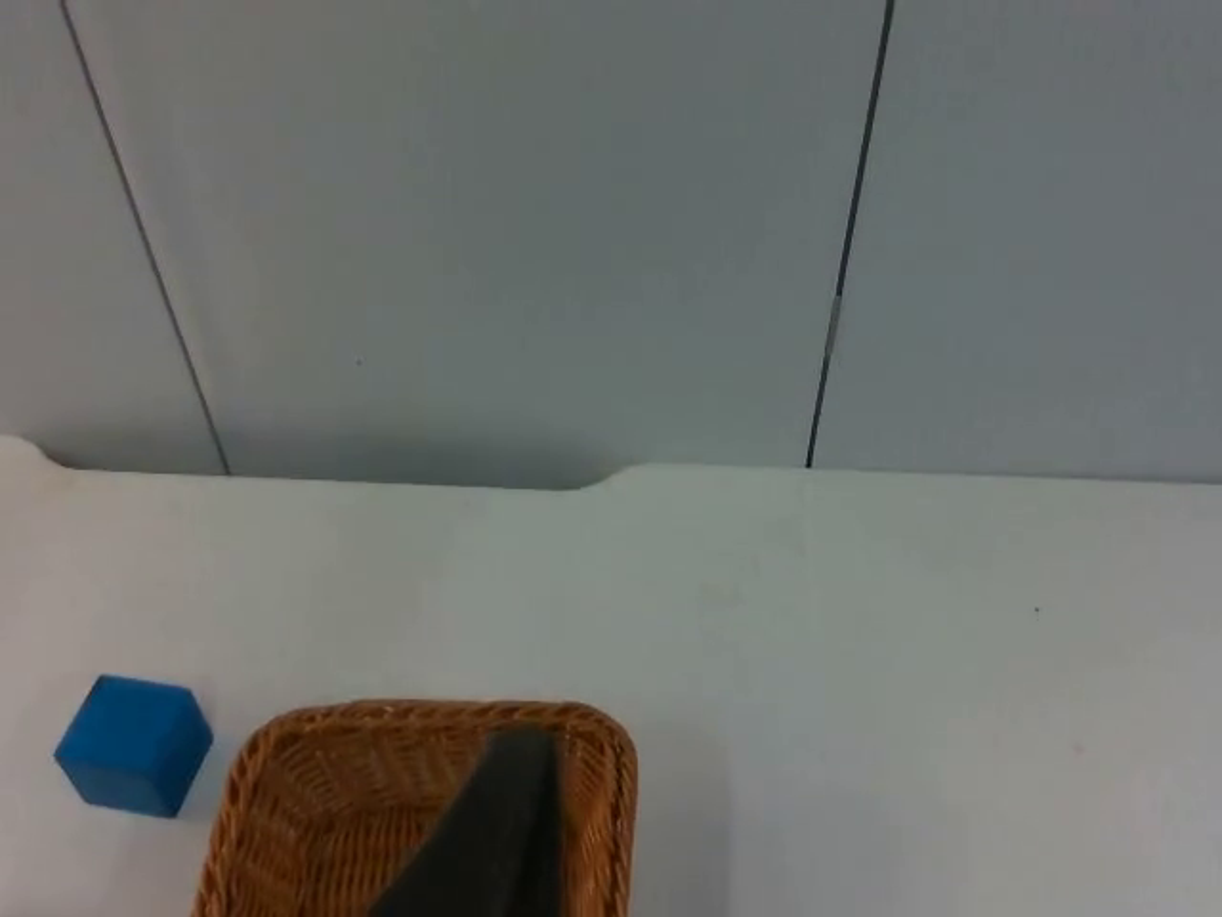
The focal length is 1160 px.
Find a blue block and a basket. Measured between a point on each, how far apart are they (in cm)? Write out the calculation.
Blue block: at (134, 746), depth ≈ 56.8 cm
Basket: at (337, 791), depth ≈ 58.2 cm
Difference in the image plane ≈ 9.8 cm
Depth difference = 58.2 − 56.8 = 1.4 cm
Total distance = √(difference in the image plane² + depth difference²) = √(9.8² + 1.4²) = 9.9 cm
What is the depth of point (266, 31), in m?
0.555
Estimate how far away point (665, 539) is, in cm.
72.4
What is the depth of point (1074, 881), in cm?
56.8
